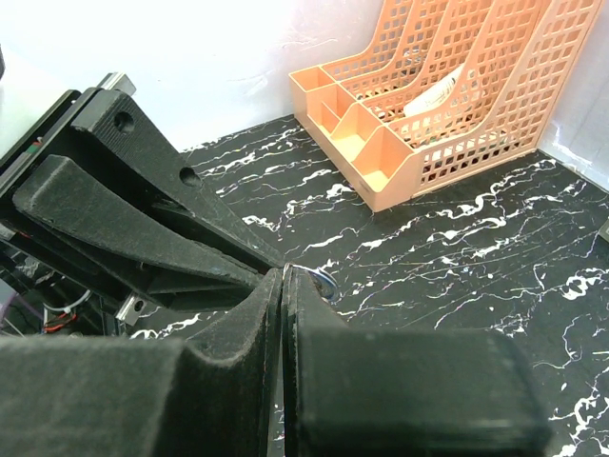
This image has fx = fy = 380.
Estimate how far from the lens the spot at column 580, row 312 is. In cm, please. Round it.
It's 43cm away.
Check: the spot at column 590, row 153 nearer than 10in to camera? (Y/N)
N.
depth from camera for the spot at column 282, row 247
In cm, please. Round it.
Around 54cm.
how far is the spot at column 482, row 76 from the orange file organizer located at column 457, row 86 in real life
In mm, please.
roughly 50mm
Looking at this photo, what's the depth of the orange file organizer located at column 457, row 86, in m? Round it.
Its depth is about 0.57m.
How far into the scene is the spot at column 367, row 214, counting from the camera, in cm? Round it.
The depth is 57cm.
